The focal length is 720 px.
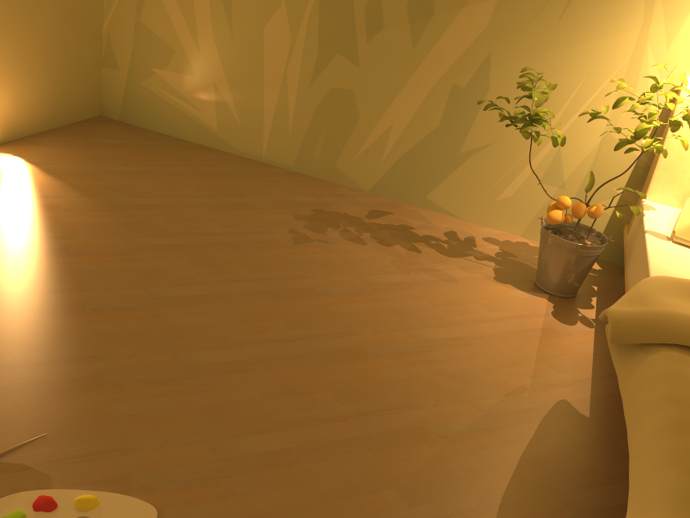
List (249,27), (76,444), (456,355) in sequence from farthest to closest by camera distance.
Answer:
1. (249,27)
2. (456,355)
3. (76,444)

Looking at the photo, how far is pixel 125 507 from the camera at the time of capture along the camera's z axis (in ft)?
5.12

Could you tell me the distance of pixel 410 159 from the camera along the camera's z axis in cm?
351

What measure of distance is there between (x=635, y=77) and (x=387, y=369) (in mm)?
1759

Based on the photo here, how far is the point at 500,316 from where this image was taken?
2.69 meters

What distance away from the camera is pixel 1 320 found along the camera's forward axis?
209 centimetres

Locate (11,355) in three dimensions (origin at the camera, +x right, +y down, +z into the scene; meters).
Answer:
(-0.91, 0.26, 1.96)

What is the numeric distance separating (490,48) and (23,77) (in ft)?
7.15

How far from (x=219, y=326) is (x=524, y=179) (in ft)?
5.70

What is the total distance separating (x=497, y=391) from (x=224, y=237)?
4.07 feet

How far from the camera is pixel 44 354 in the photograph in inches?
78.4

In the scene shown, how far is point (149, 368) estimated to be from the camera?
2022mm

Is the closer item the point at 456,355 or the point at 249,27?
the point at 456,355

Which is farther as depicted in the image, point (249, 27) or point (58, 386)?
point (249, 27)

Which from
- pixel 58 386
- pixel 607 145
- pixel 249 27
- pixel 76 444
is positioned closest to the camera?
pixel 76 444

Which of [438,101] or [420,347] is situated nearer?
[420,347]

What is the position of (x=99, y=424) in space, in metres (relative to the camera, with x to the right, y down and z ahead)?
(-0.61, 0.41, 1.78)

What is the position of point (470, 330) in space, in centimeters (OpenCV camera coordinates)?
(44, 25, 255)

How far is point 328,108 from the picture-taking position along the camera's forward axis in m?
3.56

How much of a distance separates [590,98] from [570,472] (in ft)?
5.90

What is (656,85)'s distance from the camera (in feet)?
8.98

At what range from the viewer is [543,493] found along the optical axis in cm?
186

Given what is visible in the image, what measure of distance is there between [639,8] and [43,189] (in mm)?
2568
